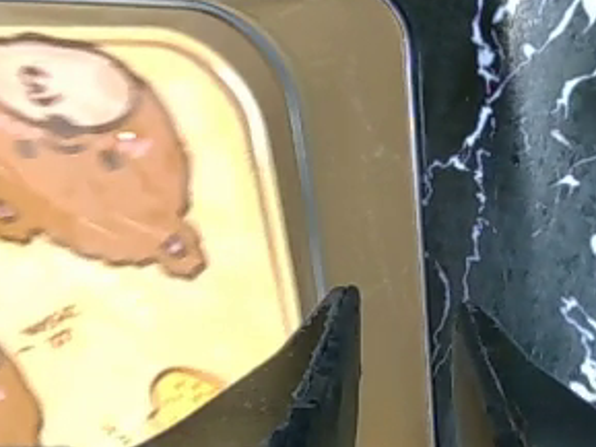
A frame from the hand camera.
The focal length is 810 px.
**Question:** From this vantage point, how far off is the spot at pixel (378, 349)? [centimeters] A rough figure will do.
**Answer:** 19 centimeters.

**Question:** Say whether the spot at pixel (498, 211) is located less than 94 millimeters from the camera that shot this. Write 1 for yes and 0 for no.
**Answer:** 0

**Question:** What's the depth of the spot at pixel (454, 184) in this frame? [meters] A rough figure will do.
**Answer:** 0.20 meters.

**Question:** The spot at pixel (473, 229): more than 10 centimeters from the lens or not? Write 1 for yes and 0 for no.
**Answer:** 1

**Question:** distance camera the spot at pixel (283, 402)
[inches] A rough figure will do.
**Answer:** 4 inches.

